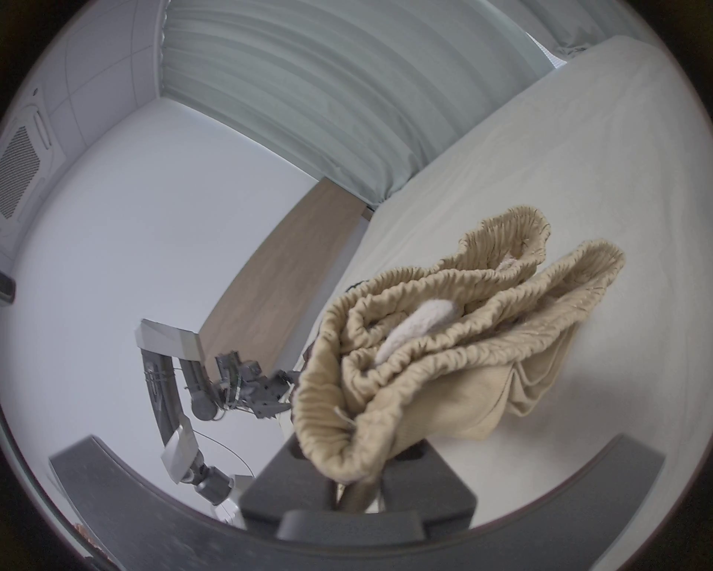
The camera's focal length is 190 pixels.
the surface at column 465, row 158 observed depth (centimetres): 58
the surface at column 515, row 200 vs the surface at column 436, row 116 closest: surface at column 515, row 200
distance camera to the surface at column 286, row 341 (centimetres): 92
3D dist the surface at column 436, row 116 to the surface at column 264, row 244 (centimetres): 117
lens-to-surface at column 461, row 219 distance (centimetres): 41
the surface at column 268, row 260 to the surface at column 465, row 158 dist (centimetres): 104
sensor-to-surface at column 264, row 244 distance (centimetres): 101
